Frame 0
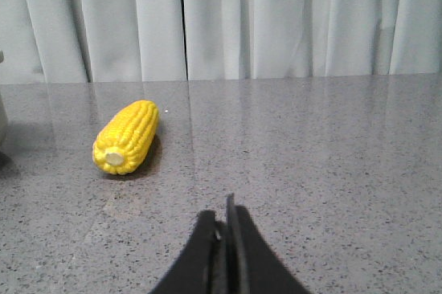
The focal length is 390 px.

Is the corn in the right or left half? left
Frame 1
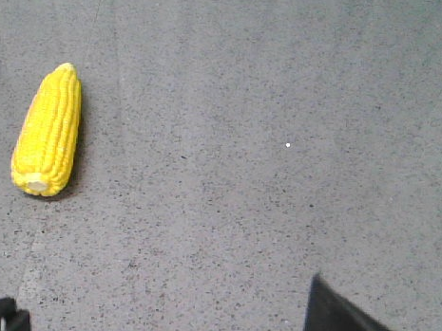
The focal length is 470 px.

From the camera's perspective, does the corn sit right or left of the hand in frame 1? left
